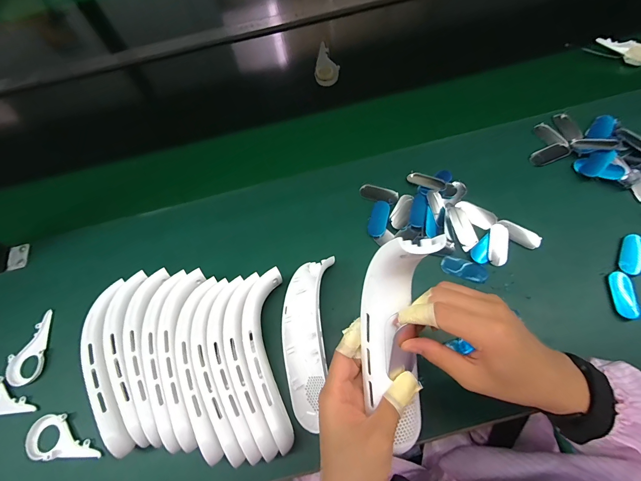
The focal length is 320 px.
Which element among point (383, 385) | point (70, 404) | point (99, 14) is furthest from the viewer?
point (99, 14)

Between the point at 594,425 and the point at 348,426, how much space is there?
7.49 inches

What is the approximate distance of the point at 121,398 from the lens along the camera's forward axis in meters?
0.350

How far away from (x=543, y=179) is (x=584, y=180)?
5.1 centimetres

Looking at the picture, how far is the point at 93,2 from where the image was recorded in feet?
3.021

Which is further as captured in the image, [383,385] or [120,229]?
[120,229]

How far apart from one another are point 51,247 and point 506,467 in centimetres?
67.0

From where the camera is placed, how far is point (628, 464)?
0.826 ft

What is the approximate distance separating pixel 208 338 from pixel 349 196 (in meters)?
0.275

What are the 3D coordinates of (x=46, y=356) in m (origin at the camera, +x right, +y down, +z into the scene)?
(-0.369, 0.156, 0.429)

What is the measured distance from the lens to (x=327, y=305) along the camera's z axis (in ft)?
1.377

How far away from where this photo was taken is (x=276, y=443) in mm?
321

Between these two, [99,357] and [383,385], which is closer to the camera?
[383,385]

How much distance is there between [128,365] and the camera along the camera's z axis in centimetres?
36.7

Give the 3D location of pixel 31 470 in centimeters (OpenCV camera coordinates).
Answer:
(-32.9, 26.2, 36.3)

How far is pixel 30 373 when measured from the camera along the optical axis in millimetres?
420

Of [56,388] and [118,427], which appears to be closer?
[118,427]

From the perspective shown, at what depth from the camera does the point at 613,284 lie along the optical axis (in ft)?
1.266

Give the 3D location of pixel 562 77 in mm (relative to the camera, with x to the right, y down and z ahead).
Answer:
(471, -318, 622)

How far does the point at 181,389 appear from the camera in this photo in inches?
13.72

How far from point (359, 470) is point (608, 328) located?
34.5 centimetres

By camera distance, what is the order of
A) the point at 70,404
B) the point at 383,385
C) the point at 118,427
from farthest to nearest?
the point at 70,404
the point at 118,427
the point at 383,385

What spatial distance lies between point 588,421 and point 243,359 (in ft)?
1.035
